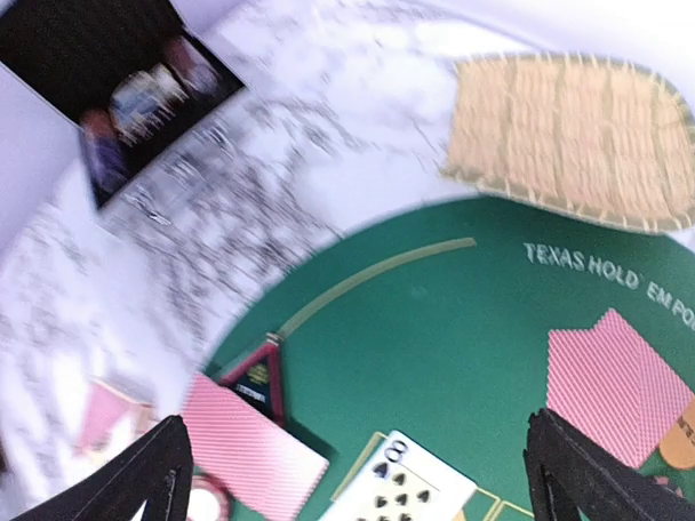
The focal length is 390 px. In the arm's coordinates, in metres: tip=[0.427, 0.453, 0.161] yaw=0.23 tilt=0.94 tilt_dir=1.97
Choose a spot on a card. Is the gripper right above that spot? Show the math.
Card: pixel (405, 483)
Spot straight below the gripper: (414, 433)
Offset right in the image ~ -0.007 m
Offset up in the image ~ -0.033 m
Image right, in the arm's axes = (cos(yaw), sin(yaw)) = (cos(0.23), sin(0.23)) = (0.974, 0.228)
Image up, in the arm's axes = (-sin(yaw), cos(yaw)) = (-0.228, 0.974)
Move = offset right * image right + offset up * image up = -0.007 * (0.974, 0.228) + (-0.033) * (-0.228, 0.974) = (0.001, -0.034) m
New position = tip + move = (0.427, 0.453) + (0.001, -0.034) = (0.428, 0.419) m
Distance to move = sqrt(0.001**2 + (-0.034)**2) = 0.034 m
Lined up (within 0.02 m)? 0.034 >= 0.02, so no
